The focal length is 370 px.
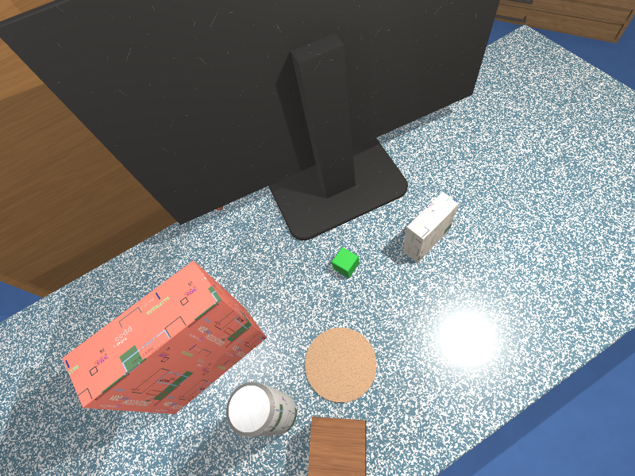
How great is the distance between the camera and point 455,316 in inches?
20.98

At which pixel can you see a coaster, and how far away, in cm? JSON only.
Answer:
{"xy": [340, 365], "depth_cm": 52.0}

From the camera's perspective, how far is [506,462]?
95.4cm

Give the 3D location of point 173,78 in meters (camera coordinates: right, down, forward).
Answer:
(-0.151, -0.168, 0.388)

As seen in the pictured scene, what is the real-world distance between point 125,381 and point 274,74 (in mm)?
372

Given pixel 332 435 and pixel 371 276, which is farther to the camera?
pixel 371 276

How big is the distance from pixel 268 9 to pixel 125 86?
0.536 ft

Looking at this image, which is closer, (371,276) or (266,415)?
(266,415)

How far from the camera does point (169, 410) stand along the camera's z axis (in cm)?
50.2

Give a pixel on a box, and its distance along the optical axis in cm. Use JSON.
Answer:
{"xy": [164, 347], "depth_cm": 38.1}

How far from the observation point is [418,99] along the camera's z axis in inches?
22.60

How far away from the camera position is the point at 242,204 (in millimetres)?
675

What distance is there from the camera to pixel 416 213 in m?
0.618

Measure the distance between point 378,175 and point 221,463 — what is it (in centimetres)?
49.6

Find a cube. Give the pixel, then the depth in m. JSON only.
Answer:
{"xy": [345, 262], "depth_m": 0.562}

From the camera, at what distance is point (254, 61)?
1.346 feet

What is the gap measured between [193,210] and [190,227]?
11.1cm

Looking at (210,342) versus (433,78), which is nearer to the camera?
(210,342)

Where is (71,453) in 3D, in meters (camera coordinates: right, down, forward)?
(-0.346, 0.303, 0.520)

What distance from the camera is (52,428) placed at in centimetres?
53.9
